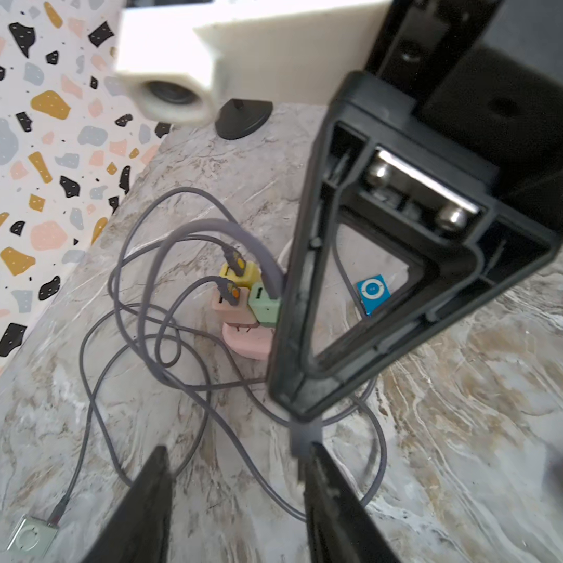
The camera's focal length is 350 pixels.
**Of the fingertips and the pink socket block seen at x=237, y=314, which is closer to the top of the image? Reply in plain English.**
The pink socket block seen at x=237, y=314 is nearer the top of the image than the fingertips.

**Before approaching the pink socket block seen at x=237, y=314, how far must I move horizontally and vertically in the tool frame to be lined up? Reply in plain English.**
Move the gripper 0.1 cm right and 12.0 cm down.

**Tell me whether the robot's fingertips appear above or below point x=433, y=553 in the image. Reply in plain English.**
In the image, the robot's fingertips are above point x=433, y=553.

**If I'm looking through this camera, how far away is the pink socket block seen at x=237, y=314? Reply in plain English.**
Roughly 36.2 cm.

